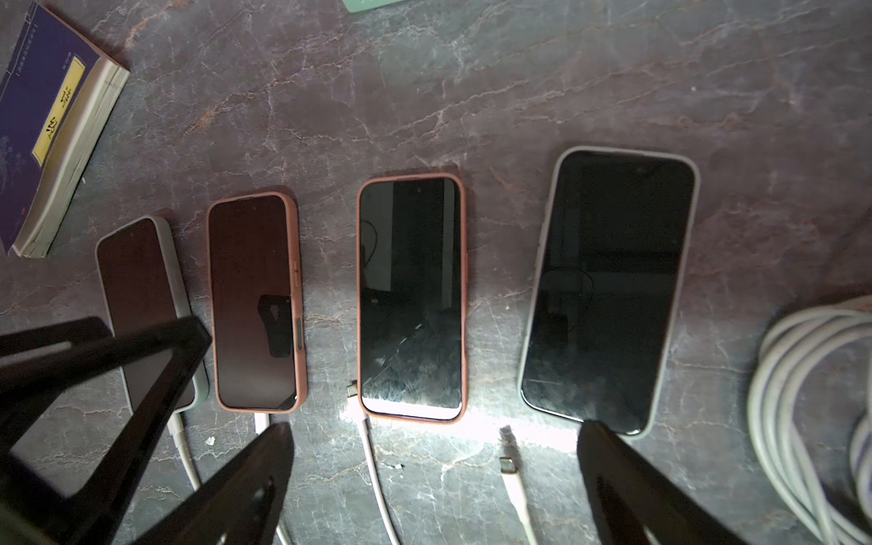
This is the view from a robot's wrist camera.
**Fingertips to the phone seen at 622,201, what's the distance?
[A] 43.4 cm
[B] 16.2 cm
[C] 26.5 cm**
B

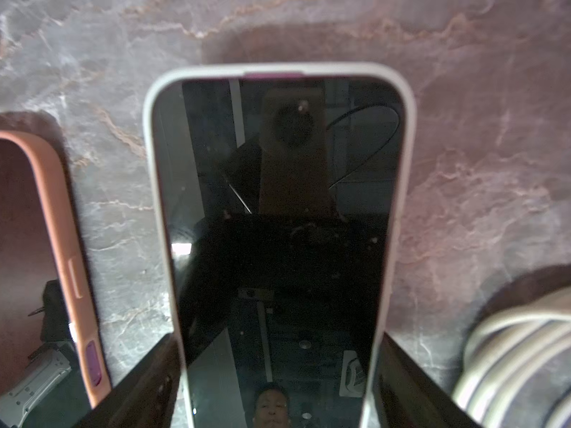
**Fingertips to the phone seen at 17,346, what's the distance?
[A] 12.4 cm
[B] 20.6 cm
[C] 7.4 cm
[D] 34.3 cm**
A

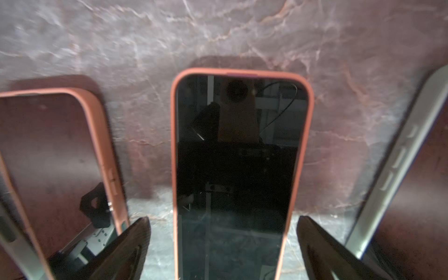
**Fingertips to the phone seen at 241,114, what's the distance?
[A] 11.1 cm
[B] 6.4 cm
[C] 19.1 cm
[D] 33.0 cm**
B

